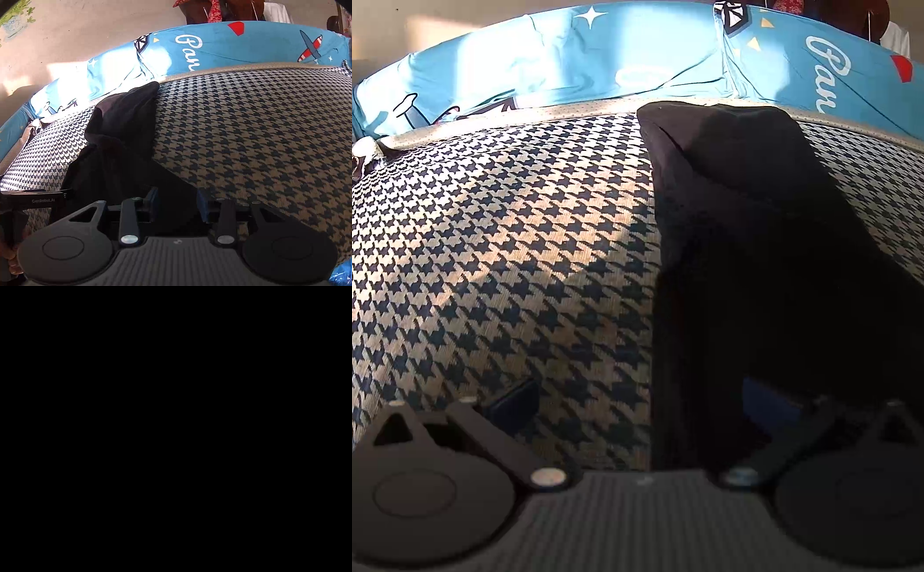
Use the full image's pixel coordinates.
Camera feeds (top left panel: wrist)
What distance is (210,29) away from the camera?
0.42 metres

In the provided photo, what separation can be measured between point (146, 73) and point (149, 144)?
33.8 centimetres

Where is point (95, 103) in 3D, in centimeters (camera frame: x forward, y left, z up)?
(54.1, 30.7, 18.6)

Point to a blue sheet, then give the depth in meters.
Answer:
(220, 50), 0.445 meters

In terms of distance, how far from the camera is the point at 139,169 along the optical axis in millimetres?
237

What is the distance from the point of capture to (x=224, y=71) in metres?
0.45

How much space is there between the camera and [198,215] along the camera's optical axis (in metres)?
0.16

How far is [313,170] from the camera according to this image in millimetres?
167

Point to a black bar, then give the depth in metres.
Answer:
[42,199], 0.154 metres

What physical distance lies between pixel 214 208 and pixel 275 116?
0.27m

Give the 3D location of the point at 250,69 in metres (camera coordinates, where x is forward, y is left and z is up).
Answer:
(0.432, -0.231, 0.265)

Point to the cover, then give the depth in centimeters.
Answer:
(253,132), 25.4 centimeters

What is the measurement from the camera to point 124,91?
1.742 feet

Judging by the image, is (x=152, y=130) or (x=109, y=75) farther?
(x=109, y=75)

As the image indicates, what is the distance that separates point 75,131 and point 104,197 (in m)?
0.34

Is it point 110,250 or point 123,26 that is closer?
point 110,250

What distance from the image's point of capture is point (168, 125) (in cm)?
32.6

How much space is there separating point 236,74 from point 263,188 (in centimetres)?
37.1

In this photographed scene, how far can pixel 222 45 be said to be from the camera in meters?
0.44
